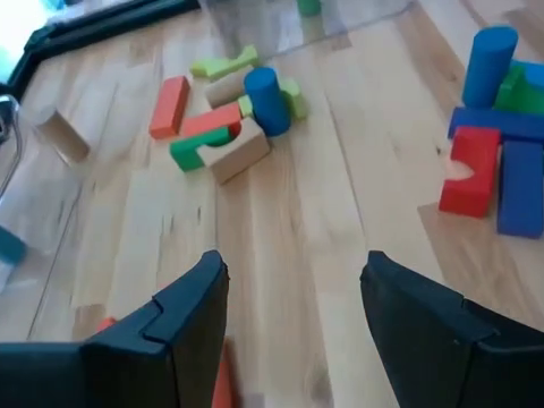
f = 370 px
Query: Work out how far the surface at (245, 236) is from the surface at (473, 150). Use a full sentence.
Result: Measured point to point, the surface at (245, 236) and the surface at (473, 150) are 0.19 m apart.
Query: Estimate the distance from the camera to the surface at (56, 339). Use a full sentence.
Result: Looking through the camera, the surface at (56, 339) is about 0.30 m away.
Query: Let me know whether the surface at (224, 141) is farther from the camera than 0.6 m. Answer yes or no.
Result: No.
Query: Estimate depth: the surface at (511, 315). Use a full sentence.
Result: The z-distance from the camera to the surface at (511, 315) is 0.23 m.
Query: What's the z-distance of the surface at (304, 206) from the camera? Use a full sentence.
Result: As far as I can tell, the surface at (304, 206) is 0.31 m from the camera.
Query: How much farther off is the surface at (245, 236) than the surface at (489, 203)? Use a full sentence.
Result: The camera's distance to the surface at (245, 236) is greater than its distance to the surface at (489, 203) by 0.06 m.
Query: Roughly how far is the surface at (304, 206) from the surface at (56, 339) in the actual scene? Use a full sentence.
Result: The distance of the surface at (304, 206) from the surface at (56, 339) is about 0.24 m.
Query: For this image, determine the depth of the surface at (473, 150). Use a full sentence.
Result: The distance between the lens and the surface at (473, 150) is 0.28 m.
